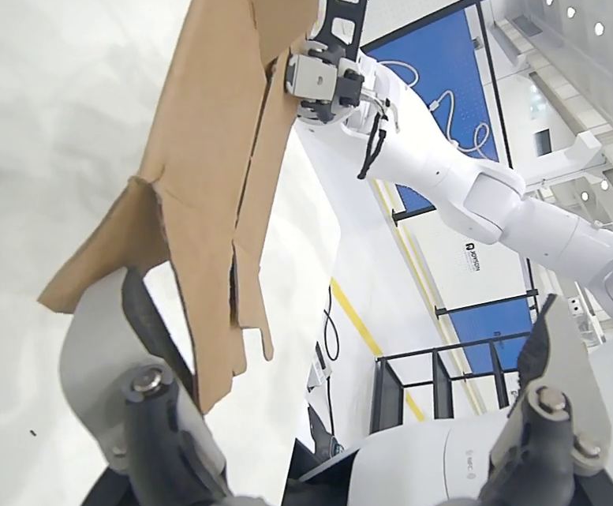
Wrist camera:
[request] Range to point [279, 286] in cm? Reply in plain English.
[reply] Seen from the camera, point [279, 286] lies at a depth of 55cm.
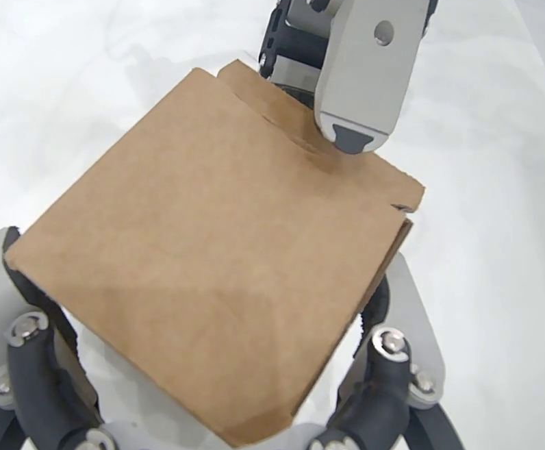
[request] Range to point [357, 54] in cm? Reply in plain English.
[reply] Seen from the camera, point [357, 54] lies at a depth of 8cm.
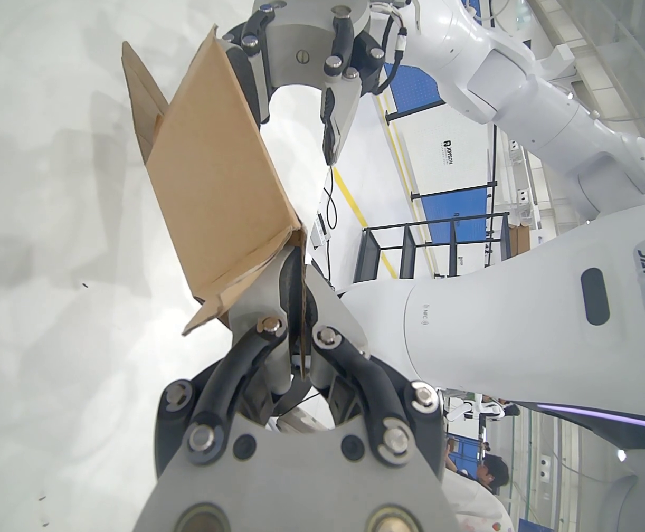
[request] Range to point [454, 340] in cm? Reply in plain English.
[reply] Seen from the camera, point [454, 340] lies at a depth of 42cm.
